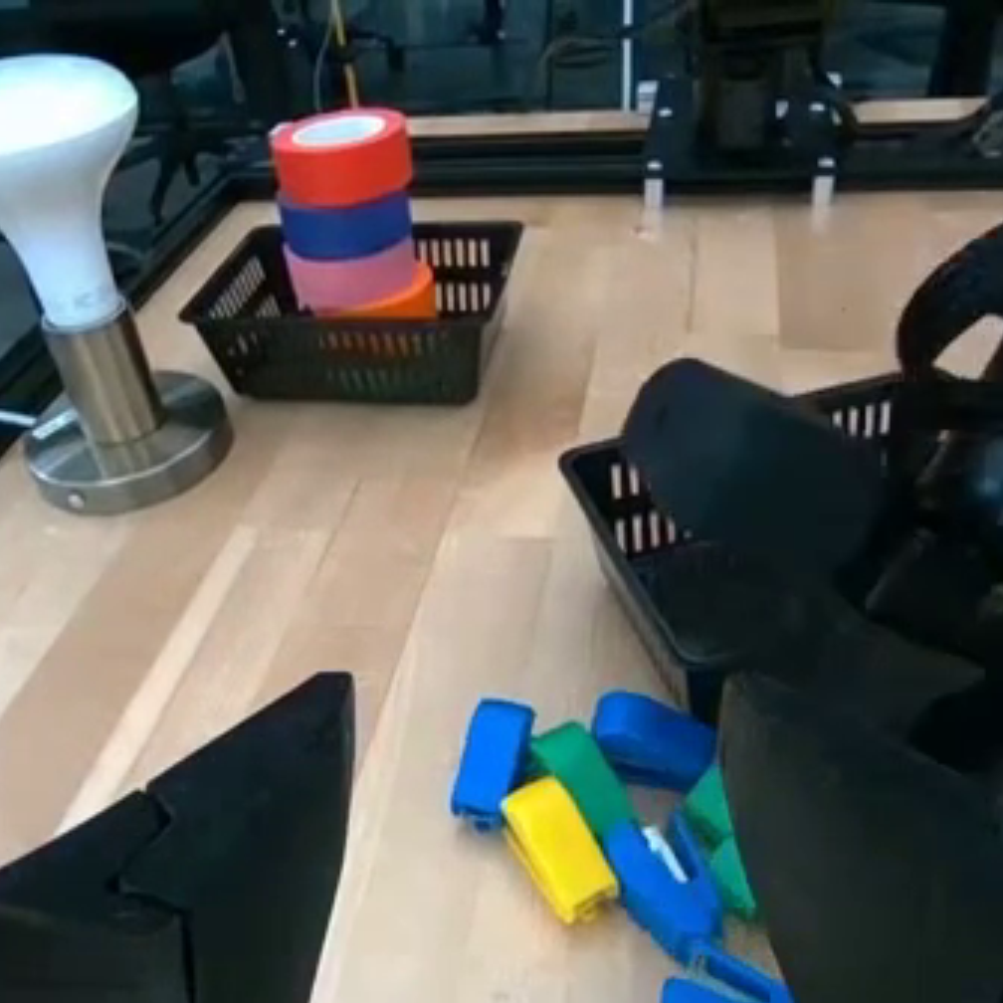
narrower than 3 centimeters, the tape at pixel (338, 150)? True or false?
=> False
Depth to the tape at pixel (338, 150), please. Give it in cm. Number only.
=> 42.7
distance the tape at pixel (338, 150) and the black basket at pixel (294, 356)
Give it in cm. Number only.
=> 10.3
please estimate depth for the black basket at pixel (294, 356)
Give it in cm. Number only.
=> 48.4
